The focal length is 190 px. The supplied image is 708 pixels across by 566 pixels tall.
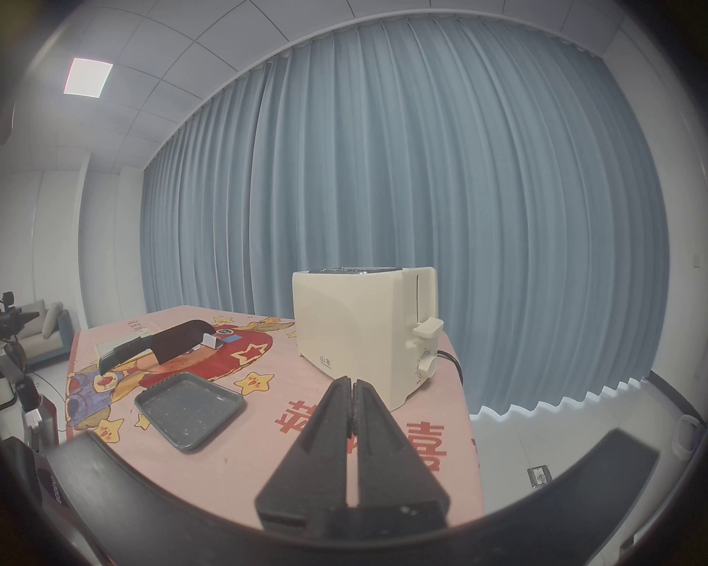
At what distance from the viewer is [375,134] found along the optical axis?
0.852 meters

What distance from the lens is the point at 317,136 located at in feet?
3.100

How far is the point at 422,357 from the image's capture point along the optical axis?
8.66 inches

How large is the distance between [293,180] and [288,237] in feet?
1.180

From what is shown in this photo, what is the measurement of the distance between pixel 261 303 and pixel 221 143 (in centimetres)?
145.1

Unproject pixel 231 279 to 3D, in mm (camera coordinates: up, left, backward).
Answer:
(23, 913, -1281)

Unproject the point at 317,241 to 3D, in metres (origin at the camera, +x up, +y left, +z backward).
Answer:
(0.225, 0.198, -1.015)

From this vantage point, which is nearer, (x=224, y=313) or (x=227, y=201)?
(x=224, y=313)

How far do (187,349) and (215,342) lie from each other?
7.0 centimetres

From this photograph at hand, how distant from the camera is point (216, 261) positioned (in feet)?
4.363

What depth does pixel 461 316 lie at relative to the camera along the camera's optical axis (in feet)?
2.859

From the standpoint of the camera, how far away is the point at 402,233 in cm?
87.0

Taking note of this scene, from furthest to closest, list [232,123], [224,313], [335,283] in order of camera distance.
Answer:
1. [232,123]
2. [224,313]
3. [335,283]

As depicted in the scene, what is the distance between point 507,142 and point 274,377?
3.898 feet

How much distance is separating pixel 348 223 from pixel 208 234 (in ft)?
4.140

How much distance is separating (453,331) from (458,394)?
2.572 feet

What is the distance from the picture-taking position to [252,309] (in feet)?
4.072

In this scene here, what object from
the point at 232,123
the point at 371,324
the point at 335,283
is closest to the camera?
the point at 371,324

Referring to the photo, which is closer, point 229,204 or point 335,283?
point 335,283

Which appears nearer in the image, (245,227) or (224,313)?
(224,313)

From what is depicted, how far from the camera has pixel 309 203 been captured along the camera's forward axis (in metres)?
0.995

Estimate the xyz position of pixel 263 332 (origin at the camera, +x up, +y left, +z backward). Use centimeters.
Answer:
(-13.0, 23.9, -46.6)

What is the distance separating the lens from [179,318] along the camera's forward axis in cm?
54.8
